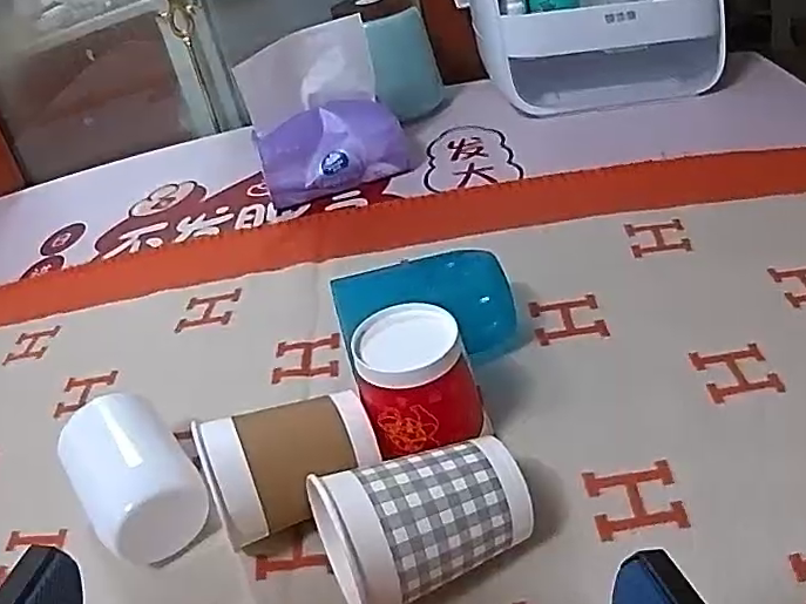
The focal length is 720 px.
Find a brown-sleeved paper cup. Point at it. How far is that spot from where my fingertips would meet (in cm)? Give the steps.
Where the fingertips would meet: at (353, 568), depth ~ 12.9 cm
Brown-sleeved paper cup: at (259, 461), depth ~ 33.7 cm
Ahead = object depth - fingertip depth = 33.7 - 12.9 = 20.8 cm
Right of the fingertips ~ -4.3 cm
Down from the fingertips ~ 0.6 cm
Total distance = sqrt(ahead**2 + right**2 + down**2) = sqrt(20.8**2 + (-4.3)**2 + 0.6**2) = 21.2 cm
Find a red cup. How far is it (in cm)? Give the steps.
Position in the image: (417, 381)
Edge pixels: (360, 396), (467, 361)
Size in the image = sqrt((467 - 360)**2 + (396 - 361)**2) = 113 px
Actual size ~ 5.4 cm
Distance from the camera = focal length * actual size / size in the image = 720 * 5.4 / 113 = 34.4 cm
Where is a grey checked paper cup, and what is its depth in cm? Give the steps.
Position in the image: (404, 524)
Edge pixels: (400, 458), (451, 579)
Size in the image = sqrt((451 - 400)**2 + (579 - 458)**2) = 131 px
Actual size ~ 5.7 cm
Distance from the camera = focal length * actual size / size in the image = 720 * 5.7 / 131 = 31.3 cm
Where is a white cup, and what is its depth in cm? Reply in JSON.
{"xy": [129, 472], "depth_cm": 36.1}
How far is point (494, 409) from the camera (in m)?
0.406
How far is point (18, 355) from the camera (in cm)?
58.5
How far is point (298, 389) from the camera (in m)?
0.462
